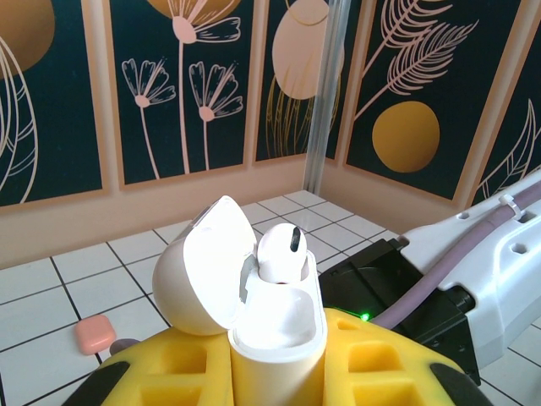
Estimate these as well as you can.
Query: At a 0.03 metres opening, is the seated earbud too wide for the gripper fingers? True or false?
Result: False.
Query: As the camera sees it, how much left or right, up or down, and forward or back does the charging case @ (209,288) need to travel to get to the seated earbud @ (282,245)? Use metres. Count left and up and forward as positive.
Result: (-0.016, +0.005, +0.030)
